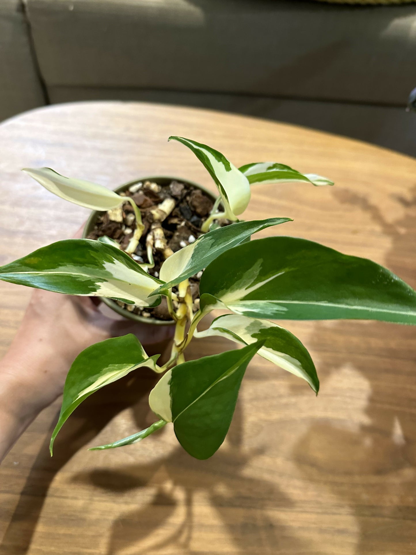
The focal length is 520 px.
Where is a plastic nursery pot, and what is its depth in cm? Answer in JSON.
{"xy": [92, 225], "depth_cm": 37.9}
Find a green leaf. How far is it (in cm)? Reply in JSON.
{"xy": [210, 250], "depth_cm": 27.1}
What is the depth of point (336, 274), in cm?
25.3
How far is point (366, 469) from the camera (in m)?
0.410
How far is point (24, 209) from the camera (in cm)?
48.6
